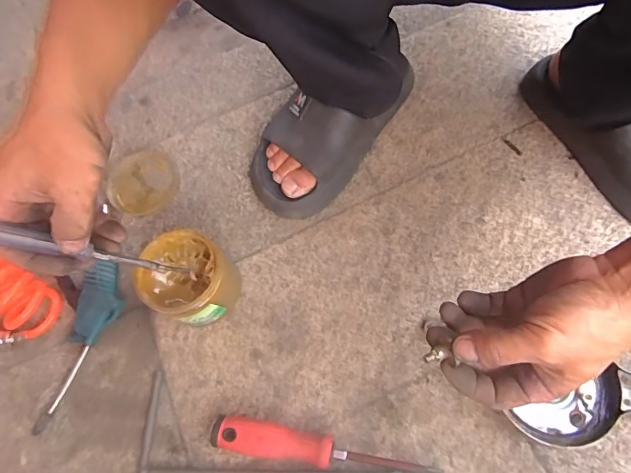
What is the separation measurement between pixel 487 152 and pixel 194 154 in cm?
36.0

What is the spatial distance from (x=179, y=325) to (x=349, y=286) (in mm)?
186

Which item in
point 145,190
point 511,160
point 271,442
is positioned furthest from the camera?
point 145,190

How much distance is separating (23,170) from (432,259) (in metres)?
0.367

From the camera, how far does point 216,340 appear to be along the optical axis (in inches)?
18.85

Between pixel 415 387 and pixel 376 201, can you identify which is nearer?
pixel 415 387

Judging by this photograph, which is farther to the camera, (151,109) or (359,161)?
(151,109)

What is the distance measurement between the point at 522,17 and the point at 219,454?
63.9cm

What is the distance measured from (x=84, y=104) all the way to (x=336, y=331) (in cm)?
29.9

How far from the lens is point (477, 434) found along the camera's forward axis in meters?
0.407

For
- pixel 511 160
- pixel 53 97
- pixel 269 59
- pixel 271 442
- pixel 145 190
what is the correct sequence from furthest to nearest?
pixel 269 59 → pixel 145 190 → pixel 511 160 → pixel 271 442 → pixel 53 97

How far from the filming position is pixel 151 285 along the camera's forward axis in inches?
17.76

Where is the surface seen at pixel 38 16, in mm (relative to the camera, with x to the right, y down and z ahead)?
(-419, -337, 715)

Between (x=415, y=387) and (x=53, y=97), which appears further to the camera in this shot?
(x=415, y=387)

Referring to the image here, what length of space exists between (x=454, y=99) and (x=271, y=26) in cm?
34.8

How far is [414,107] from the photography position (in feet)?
1.814

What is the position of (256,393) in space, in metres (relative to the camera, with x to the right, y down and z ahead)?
(-0.057, 0.157, 0.453)

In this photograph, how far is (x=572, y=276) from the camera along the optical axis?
27.1 cm

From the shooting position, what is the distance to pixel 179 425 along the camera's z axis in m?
0.452

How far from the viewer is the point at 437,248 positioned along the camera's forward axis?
0.481 m

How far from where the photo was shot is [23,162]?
0.304 meters

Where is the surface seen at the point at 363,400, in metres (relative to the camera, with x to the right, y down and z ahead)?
(0.050, 0.161, 0.434)

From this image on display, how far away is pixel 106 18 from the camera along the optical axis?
323mm
